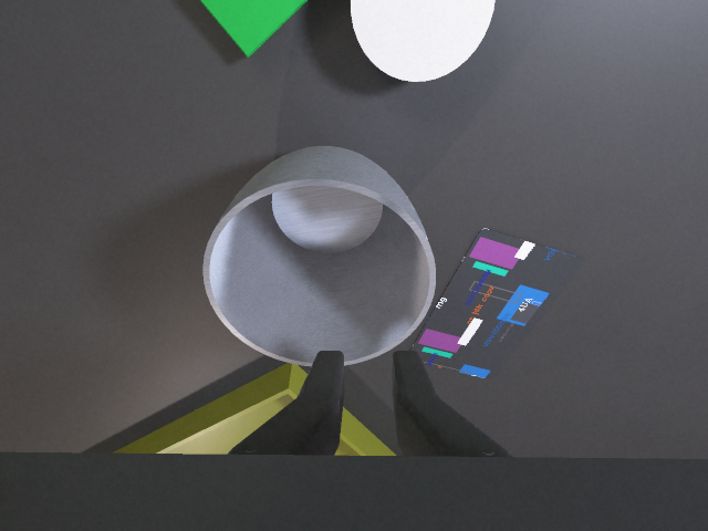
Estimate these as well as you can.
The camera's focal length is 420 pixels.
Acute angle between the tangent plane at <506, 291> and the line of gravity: 90°
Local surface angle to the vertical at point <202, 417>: 0°
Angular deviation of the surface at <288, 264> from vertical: 18°
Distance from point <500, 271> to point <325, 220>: 9cm
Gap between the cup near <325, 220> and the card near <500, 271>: 4cm
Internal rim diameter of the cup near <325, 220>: 7cm
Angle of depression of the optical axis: 56°
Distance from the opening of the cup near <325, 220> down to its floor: 5cm
